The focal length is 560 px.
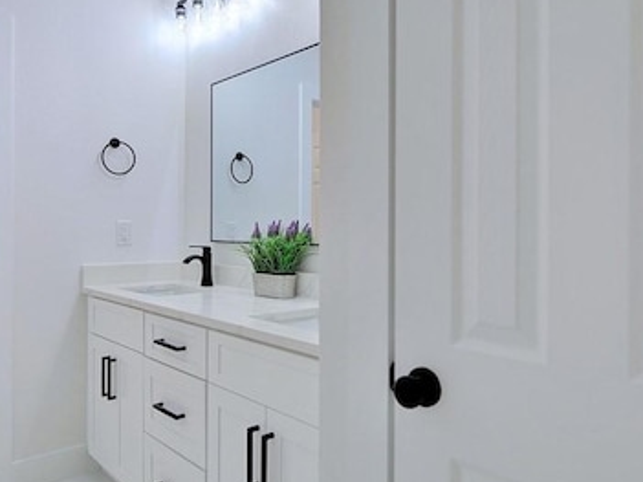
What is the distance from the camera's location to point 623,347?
706 mm

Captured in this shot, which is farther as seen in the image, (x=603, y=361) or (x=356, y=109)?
(x=356, y=109)

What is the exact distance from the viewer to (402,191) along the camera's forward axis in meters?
0.91

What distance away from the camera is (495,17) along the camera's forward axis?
0.80 meters

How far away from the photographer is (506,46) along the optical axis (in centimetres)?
79

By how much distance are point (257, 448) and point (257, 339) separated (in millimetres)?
278

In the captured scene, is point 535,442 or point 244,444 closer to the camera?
point 535,442

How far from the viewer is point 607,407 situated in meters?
0.72

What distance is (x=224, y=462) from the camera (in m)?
1.58

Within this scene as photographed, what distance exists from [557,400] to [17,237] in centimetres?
217

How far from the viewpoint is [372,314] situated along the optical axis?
0.96 metres

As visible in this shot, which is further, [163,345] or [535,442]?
[163,345]

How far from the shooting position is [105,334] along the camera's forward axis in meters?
2.27

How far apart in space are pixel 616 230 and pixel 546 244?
0.09 m

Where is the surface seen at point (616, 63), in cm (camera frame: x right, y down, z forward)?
(35, -21, 70)

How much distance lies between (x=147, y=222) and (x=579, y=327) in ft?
7.36

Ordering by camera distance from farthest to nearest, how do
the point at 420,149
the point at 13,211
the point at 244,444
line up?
the point at 13,211 → the point at 244,444 → the point at 420,149

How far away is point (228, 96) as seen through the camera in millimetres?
2497

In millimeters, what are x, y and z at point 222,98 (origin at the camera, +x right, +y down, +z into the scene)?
(-457, -654, 2526)

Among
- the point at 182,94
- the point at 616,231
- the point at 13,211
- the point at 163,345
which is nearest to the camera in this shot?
the point at 616,231

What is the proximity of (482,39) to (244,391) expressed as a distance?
1063mm

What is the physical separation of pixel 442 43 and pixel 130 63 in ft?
6.89

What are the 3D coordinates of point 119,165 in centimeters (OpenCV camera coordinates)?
(-94, -35, 255)
